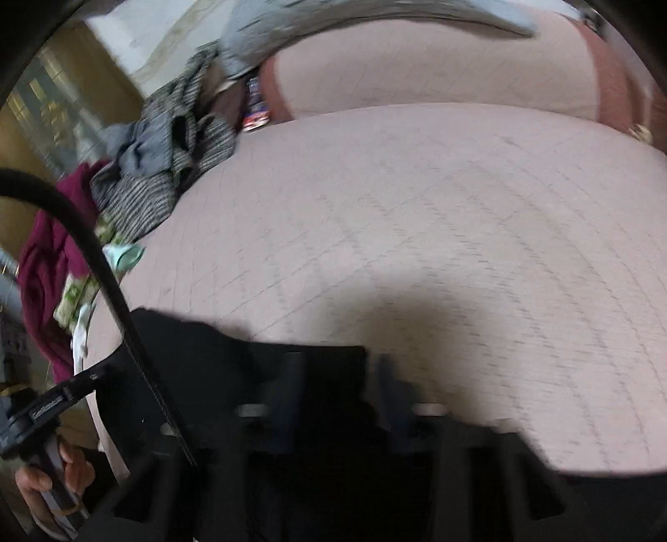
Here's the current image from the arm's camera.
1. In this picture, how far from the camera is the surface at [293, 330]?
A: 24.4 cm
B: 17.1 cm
B: 17.1 cm
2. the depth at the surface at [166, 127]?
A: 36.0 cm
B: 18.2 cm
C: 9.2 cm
A: 36.0 cm
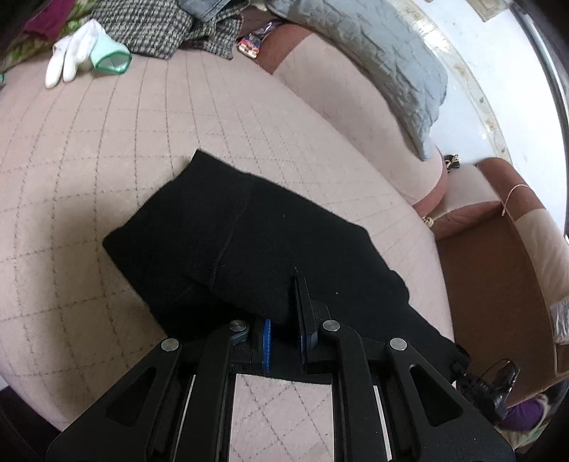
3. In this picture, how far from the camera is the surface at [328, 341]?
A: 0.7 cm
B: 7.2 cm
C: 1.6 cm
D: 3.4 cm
B: 7.2 cm
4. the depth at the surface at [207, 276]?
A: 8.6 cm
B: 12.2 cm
B: 12.2 cm
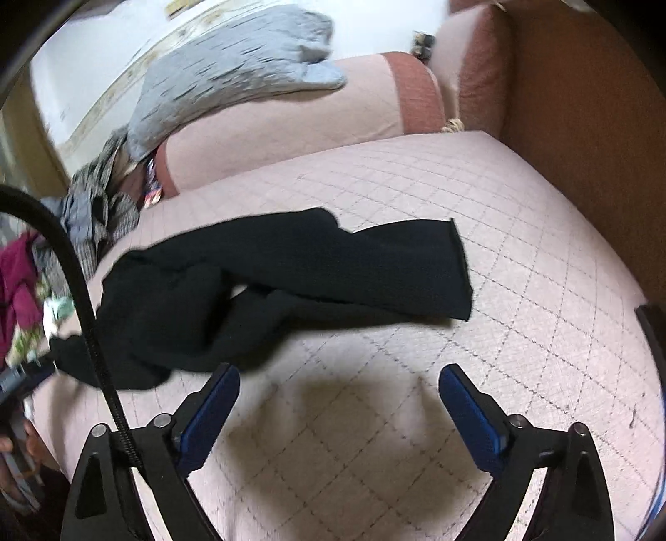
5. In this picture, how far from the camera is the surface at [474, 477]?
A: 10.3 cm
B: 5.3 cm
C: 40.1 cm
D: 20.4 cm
A: 10.3 cm
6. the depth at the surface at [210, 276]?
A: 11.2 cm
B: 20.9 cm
B: 20.9 cm
